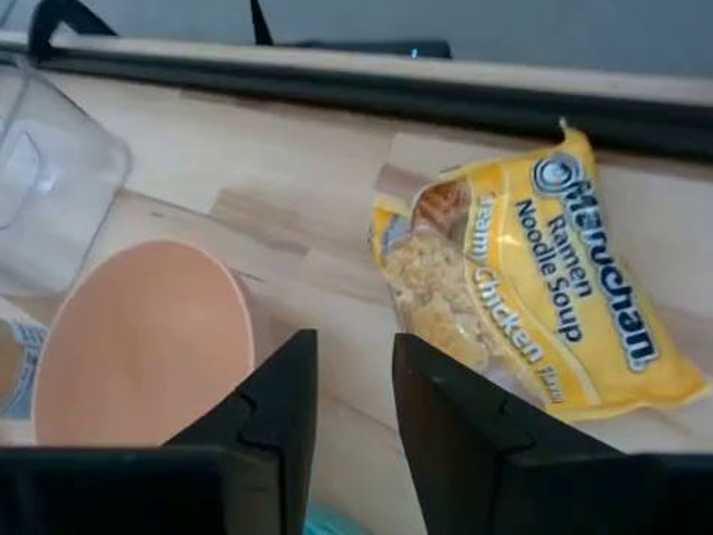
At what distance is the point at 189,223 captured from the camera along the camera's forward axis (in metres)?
0.350

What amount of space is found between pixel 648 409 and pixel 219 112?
0.336 metres

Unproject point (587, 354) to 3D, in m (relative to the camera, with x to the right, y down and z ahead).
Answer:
(0.093, 0.035, 0.203)

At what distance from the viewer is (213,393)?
0.951 ft

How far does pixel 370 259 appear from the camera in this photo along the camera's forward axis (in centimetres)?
29.1

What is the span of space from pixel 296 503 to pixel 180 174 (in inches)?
13.43

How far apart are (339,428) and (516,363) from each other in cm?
10.9

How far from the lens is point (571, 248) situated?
21.3cm

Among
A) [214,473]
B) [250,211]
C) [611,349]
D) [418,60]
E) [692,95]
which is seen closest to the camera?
[214,473]

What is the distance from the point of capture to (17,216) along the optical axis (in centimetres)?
43.3

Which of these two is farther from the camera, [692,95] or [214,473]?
[692,95]

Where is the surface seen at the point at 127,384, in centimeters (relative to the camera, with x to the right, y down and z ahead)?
(-14.8, 7.5, 29.6)

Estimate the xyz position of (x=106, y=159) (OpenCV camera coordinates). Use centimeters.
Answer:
(-20.8, -8.9, 38.1)

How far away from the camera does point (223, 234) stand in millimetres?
336

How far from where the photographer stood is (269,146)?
0.344 metres

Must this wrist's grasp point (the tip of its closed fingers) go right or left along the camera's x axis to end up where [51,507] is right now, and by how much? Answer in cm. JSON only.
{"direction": "left", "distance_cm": 2.2}

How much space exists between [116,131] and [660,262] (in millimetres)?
414

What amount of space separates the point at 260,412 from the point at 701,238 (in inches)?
9.56

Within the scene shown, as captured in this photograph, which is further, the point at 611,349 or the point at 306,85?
the point at 306,85

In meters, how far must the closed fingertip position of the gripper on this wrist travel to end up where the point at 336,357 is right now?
0.175

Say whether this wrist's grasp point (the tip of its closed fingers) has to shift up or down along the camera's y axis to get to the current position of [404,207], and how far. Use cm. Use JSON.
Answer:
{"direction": "up", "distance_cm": 5.1}

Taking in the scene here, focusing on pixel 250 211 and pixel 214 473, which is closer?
pixel 214 473

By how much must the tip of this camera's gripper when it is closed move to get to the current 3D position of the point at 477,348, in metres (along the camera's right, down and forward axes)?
(0.052, 0.016, 0.105)

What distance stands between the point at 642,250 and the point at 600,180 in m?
0.041

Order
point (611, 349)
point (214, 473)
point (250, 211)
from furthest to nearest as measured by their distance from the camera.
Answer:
1. point (250, 211)
2. point (611, 349)
3. point (214, 473)

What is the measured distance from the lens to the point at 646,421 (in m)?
0.222

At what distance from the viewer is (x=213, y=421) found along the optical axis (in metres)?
0.063
